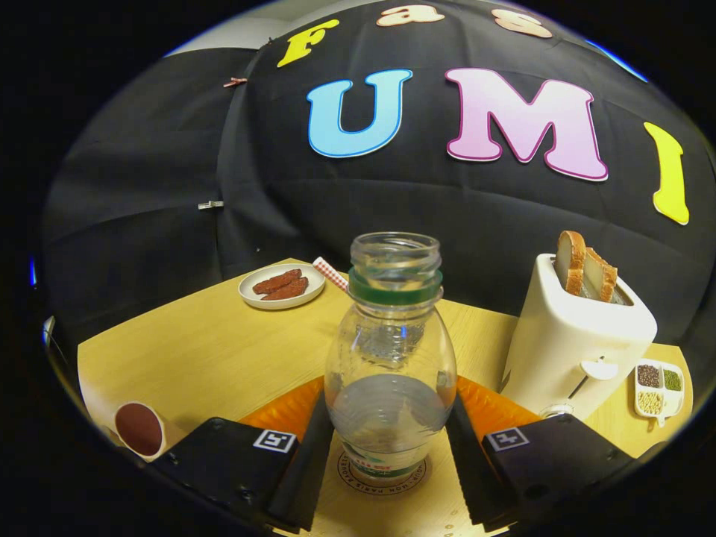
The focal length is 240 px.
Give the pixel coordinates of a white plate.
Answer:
(280, 286)

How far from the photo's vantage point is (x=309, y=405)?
102 millimetres

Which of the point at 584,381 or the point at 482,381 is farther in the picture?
the point at 482,381

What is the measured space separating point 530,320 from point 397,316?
19.6cm

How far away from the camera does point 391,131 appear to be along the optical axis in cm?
47.2

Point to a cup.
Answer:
[140, 429]

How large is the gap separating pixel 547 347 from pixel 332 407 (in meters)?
0.160

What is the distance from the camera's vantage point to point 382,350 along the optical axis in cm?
8.7

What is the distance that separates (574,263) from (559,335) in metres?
0.089

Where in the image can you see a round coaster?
[347,471]

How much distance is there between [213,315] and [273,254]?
1.576 ft

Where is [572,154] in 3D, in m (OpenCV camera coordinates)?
(0.389, -0.260, 0.274)

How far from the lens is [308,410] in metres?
0.097

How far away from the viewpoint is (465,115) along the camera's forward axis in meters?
0.370

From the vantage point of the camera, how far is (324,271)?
0.871ft

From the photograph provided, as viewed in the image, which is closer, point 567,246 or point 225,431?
point 225,431

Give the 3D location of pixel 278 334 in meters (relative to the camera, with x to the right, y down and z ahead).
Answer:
(-0.136, 0.124, 0.381)

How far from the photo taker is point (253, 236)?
3.049 ft

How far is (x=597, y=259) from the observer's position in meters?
0.164

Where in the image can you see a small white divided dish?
[659, 389]

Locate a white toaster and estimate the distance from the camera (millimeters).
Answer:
(575, 343), 113 millimeters

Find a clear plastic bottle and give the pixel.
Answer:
(391, 365)

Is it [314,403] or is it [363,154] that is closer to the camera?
[314,403]
